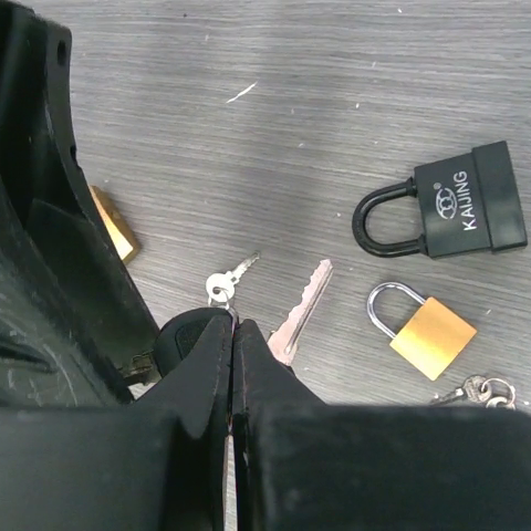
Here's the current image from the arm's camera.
**Question:** After a horizontal mirror of the image, is the key at column 221, row 281 found to the right or left of the black padlock at column 462, row 187?
**Answer:** right

**Question:** If a tool must reach the black padlock at column 462, row 187 from the side not facing the key at column 221, row 281, is that right or left, from the camera's view?
**Answer:** right

**Question:** Discarding the one that sits lower in the picture, which of the brass padlock at column 434, row 336 or the black padlock at column 462, row 187 is kept?
**Answer:** the black padlock

**Question:** If you scatter-plot the objects' pixel coordinates on matplotlib's default y-up axes without inverting them, which of the black padlock at column 462, row 187 or the key at column 221, row 281 is plotted lower?
**Answer:** the black padlock

